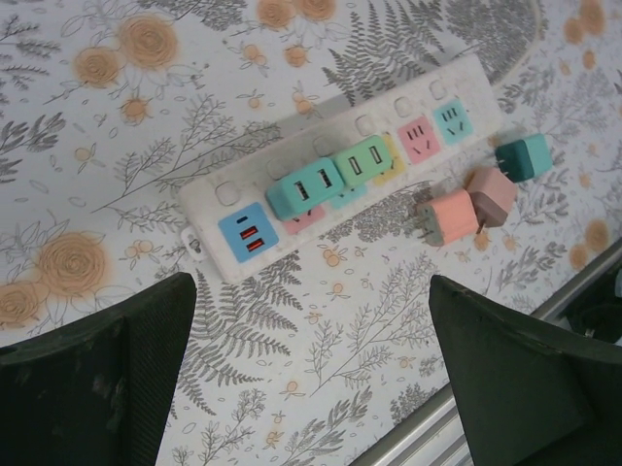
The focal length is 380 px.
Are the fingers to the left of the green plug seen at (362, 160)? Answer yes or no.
Yes
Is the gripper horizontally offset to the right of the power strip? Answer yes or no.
Yes
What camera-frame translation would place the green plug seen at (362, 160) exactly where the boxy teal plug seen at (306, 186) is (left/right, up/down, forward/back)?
3.7 cm left, 2.0 cm down, 1.5 cm back
